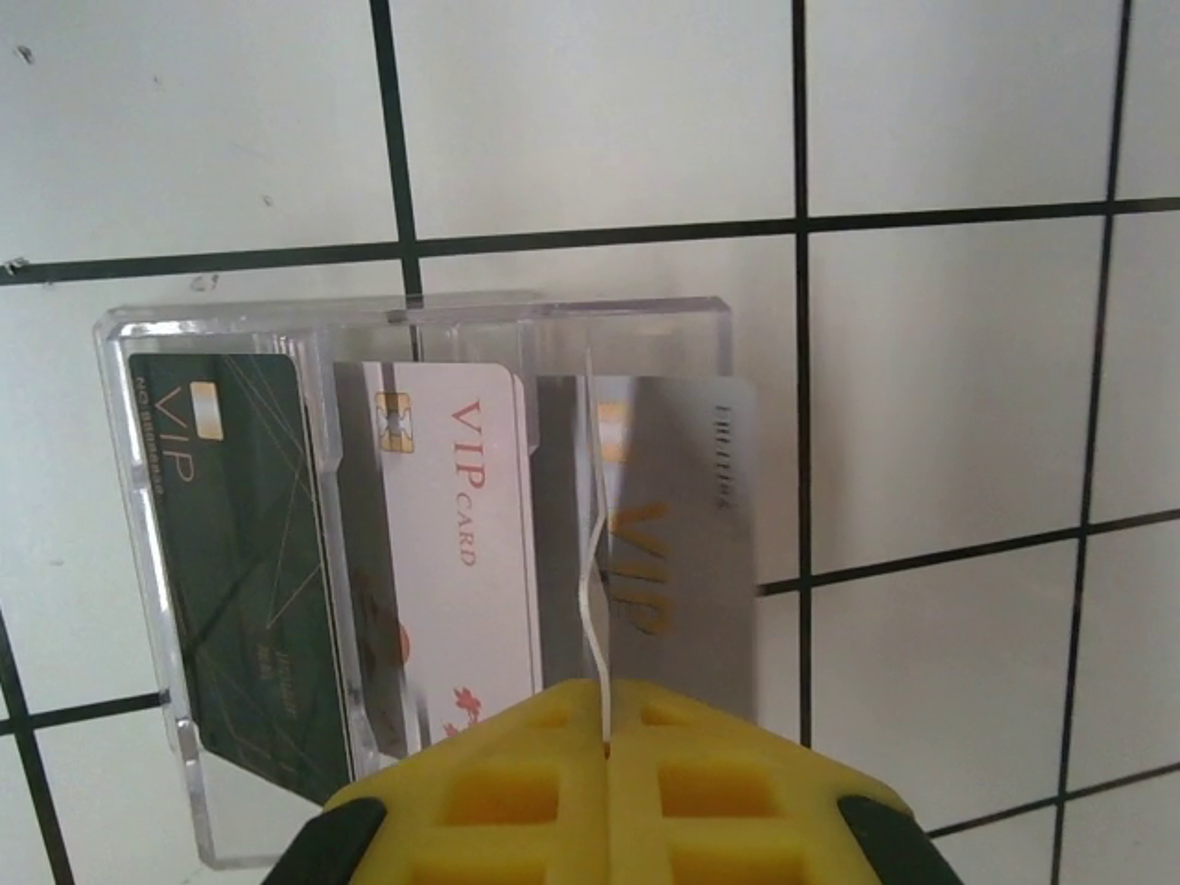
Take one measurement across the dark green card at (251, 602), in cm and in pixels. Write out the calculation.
Real span ≈ 8.7 cm
Opposite edges: (210, 354), (283, 787)
Span in the image = √((283 − 210)² + (787 − 354)²) = 439 px
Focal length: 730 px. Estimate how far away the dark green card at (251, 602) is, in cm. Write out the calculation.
Depth = focal length × real span ÷ span in the image = 730 × 8.7 ÷ 439 = 14.5 cm
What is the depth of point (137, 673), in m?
0.171
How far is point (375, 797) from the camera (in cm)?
6.3
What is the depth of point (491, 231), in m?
0.171
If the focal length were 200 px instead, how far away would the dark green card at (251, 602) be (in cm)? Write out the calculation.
Depth = focal length × real span ÷ span in the image = 200 × 8.7 ÷ 439 = 4.0 cm
